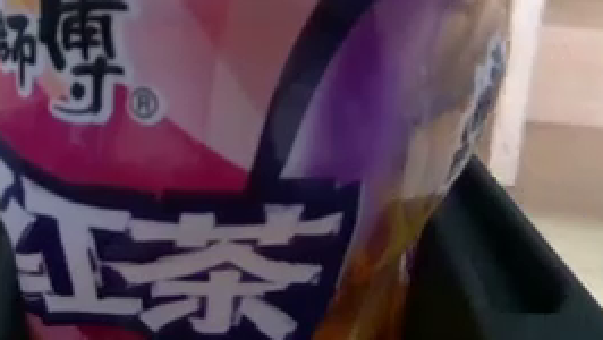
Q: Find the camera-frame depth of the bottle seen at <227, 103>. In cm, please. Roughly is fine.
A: Approx. 6 cm
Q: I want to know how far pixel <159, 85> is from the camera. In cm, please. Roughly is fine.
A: Approx. 6 cm
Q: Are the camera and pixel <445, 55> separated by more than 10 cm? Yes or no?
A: No
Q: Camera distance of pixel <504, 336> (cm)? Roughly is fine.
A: Approx. 8 cm
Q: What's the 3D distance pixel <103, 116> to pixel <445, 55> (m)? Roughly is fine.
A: Approx. 0.03 m
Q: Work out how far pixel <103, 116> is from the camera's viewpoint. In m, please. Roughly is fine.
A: Approx. 0.06 m
